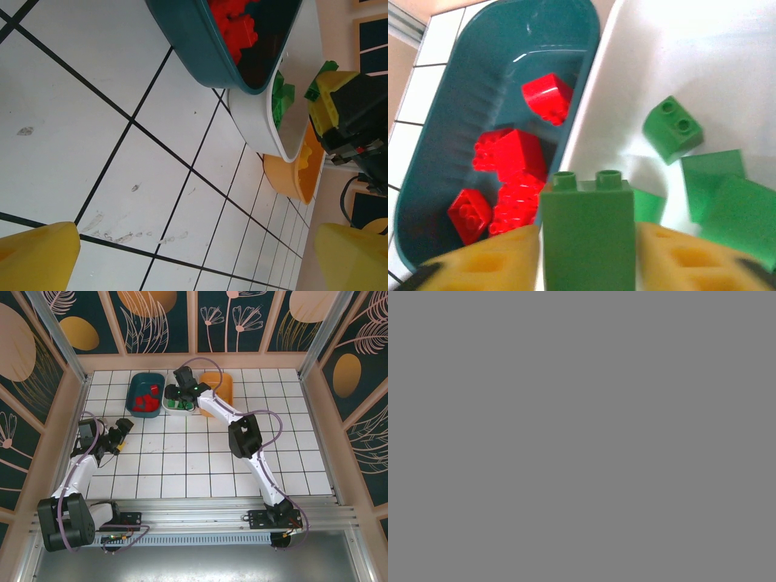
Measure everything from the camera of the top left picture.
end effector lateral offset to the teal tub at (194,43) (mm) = 1 left
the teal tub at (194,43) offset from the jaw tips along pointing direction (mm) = 160
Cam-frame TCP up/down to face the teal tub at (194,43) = up
